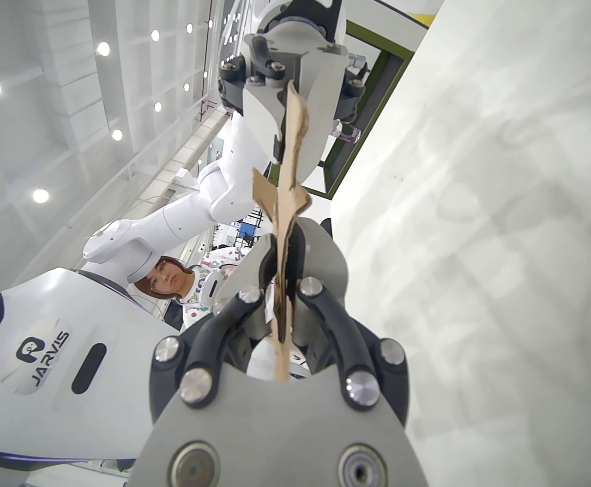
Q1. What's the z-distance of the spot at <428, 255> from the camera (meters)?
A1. 0.272 m.

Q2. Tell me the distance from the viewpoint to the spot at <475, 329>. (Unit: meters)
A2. 0.195 m.

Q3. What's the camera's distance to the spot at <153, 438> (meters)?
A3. 0.046 m.

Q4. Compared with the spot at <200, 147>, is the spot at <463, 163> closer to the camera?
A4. Yes.

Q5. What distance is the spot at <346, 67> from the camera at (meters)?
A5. 0.117 m.

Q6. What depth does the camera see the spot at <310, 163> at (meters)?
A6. 0.103 m.

